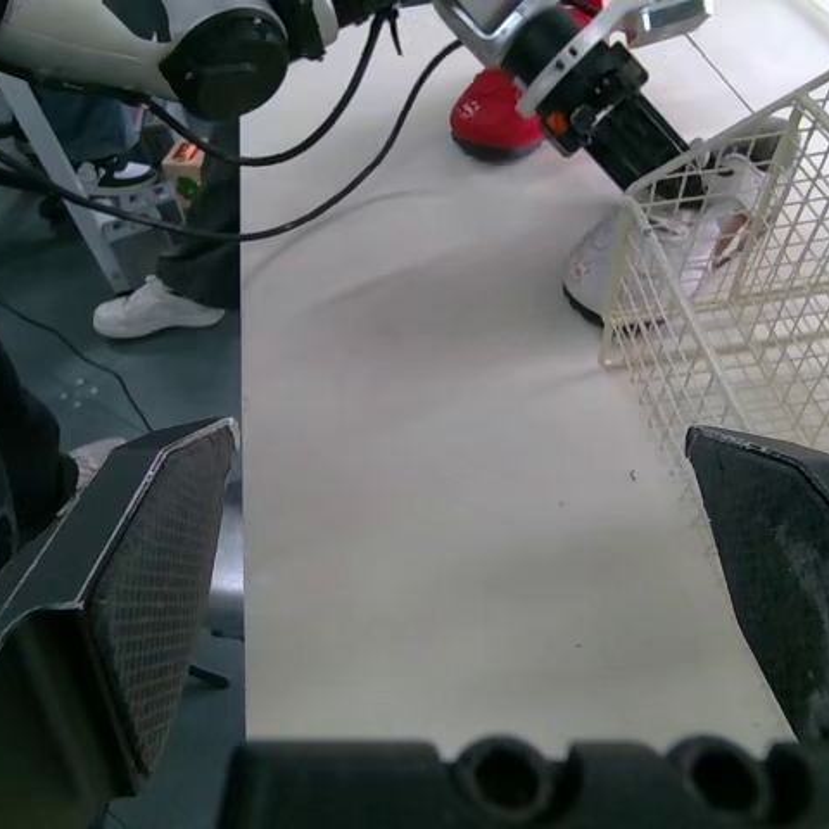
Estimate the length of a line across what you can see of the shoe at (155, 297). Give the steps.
Actual span ≈ 11.1 cm
Edge pixels: (152, 276), (160, 329)
Span in the image = sqrt((160 - 152)^2 + (329 - 276)^2) = 54 px
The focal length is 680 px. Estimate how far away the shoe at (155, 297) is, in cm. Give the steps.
Distance from the camera = focal length * actual span / span in the image = 680 * 11.1 / 54 = 139.8 cm
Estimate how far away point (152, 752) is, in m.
0.070
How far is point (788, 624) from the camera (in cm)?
7.6
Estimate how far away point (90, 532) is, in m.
0.066
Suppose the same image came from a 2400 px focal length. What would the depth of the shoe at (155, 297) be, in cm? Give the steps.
Distance from the camera = focal length * actual span / span in the image = 2400 * 11.1 / 54 = 493.3 cm
